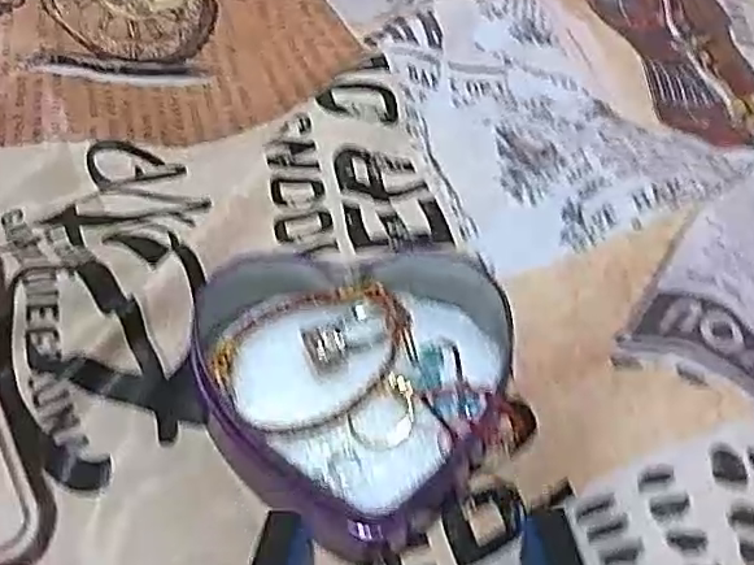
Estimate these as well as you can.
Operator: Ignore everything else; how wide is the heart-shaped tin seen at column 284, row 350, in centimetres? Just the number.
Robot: 8.8
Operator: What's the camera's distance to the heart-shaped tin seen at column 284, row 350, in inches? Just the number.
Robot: 9.7
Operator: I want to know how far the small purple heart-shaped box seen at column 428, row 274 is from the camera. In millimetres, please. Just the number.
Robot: 268
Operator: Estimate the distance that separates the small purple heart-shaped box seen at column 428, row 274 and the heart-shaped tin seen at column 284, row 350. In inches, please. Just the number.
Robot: 2.2
